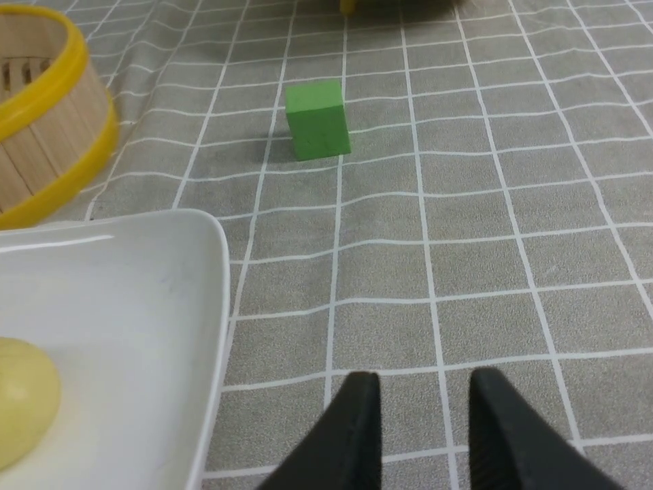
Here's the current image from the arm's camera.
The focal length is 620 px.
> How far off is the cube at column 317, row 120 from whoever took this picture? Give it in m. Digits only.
0.380
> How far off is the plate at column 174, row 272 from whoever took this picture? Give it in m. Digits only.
0.308
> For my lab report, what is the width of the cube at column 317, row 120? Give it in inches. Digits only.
1.4
